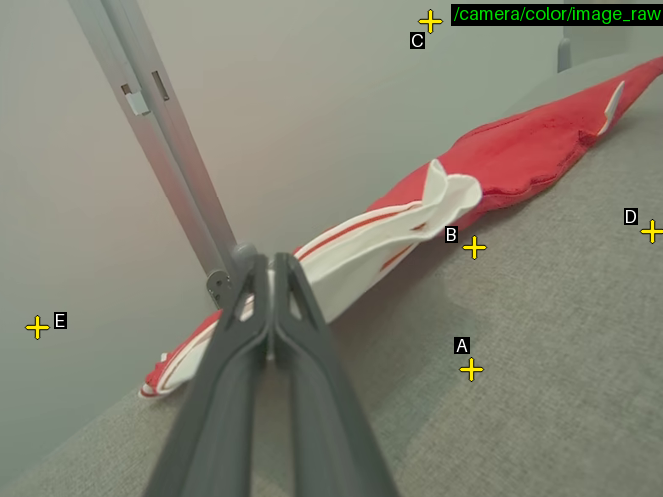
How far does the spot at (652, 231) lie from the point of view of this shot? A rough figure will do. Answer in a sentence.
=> It's 24 cm away.
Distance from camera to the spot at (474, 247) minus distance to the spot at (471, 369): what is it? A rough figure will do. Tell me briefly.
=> Close to 7 cm.
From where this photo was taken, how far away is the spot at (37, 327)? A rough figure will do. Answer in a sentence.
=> Its depth is about 41 cm.
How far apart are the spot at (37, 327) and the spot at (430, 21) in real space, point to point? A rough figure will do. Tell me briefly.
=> About 76 cm apart.
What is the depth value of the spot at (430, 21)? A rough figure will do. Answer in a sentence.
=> I'd estimate 74 cm.
